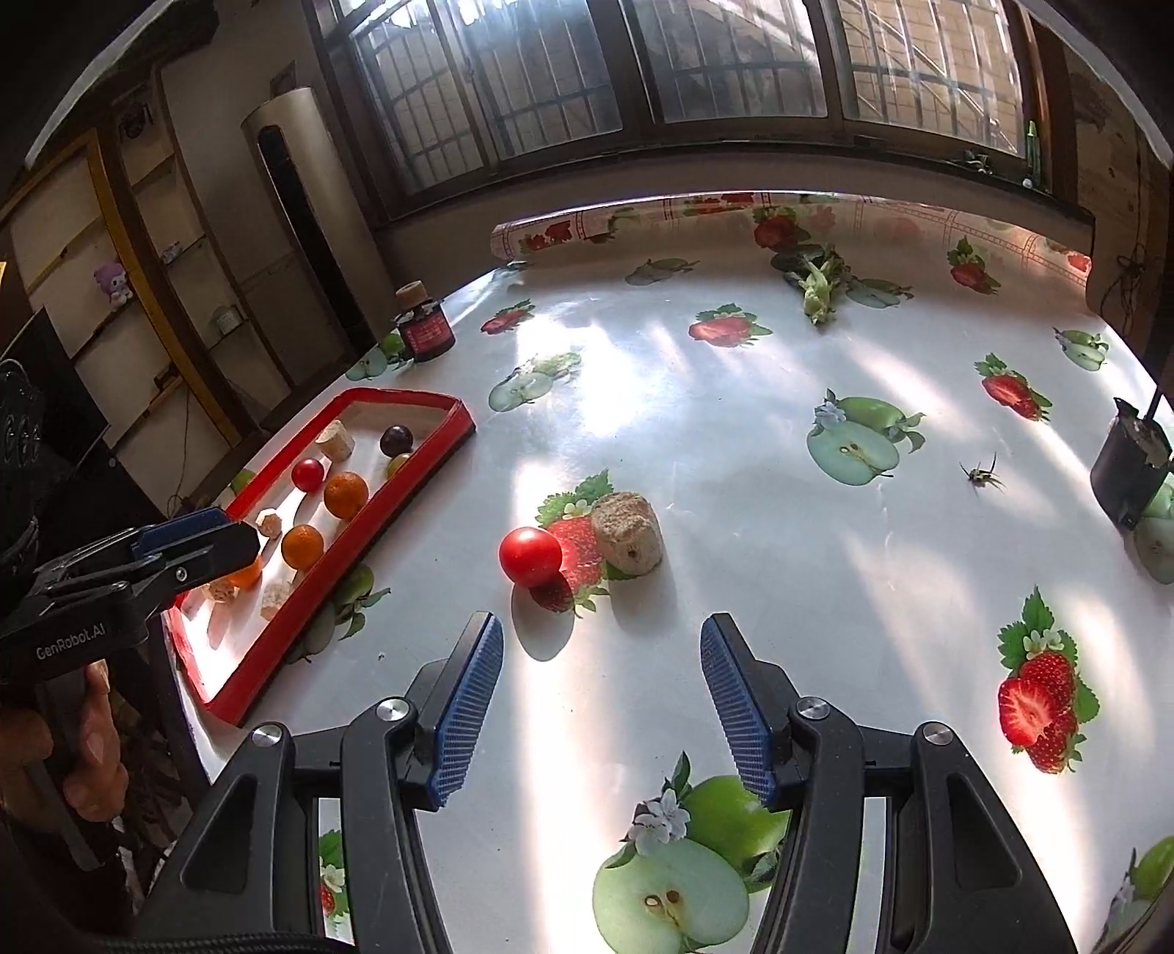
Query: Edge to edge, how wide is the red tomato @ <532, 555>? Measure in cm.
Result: About 3.2 cm
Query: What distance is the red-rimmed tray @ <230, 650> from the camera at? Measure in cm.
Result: About 24.9 cm
